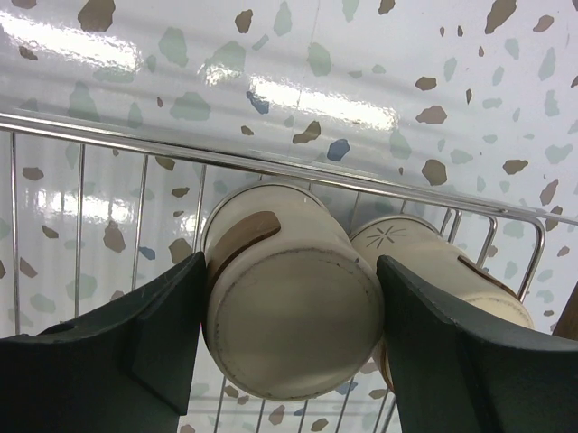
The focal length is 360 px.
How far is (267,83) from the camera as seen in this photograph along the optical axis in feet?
0.670

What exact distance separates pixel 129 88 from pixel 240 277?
0.460 feet

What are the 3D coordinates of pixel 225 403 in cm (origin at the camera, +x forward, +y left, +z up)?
(27.3, 5.5, -14.1)

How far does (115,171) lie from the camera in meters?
0.205

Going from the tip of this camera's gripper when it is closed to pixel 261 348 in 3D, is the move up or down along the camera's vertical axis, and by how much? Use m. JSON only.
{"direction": "down", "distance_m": 0.025}

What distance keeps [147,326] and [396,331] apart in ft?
0.255

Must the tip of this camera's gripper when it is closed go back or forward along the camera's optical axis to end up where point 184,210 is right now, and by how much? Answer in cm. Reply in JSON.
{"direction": "forward", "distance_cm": 7.0}

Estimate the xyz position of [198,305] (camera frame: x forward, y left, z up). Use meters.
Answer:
(0.130, 0.036, -0.031)

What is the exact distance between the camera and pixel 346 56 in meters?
0.207

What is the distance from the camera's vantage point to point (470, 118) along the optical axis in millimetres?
233

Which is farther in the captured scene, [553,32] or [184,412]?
[553,32]

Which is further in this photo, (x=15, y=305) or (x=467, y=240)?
(x=467, y=240)

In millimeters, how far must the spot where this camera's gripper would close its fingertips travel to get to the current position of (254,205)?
32

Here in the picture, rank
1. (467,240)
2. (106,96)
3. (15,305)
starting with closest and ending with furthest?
(106,96) → (15,305) → (467,240)

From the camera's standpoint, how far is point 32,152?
0.194m

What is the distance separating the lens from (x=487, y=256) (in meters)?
0.272

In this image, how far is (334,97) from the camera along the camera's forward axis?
8.40 inches

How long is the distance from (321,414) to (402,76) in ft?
0.870

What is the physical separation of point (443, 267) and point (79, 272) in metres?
0.212

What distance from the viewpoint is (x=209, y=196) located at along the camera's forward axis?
0.219 metres

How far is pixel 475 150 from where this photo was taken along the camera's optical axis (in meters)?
0.241

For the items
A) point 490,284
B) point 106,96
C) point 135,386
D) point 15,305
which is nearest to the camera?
point 135,386

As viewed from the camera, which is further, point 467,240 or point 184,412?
point 467,240

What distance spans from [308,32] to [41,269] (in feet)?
0.697

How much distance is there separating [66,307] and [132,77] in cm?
15.0

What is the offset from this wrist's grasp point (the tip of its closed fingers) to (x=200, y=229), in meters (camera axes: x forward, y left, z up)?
(0.076, 0.059, 0.013)

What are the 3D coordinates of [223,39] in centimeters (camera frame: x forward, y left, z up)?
(19.3, 4.0, 10.0)
